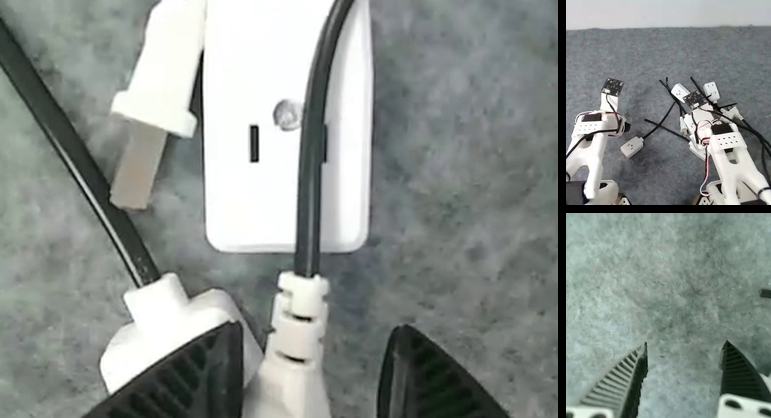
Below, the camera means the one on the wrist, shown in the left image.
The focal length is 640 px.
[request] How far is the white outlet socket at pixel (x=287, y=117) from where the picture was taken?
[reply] 11.4 centimetres
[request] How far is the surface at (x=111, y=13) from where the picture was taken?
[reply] 12.8 centimetres
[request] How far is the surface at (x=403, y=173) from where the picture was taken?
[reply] 13.5 centimetres
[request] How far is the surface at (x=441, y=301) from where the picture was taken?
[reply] 13.9 centimetres
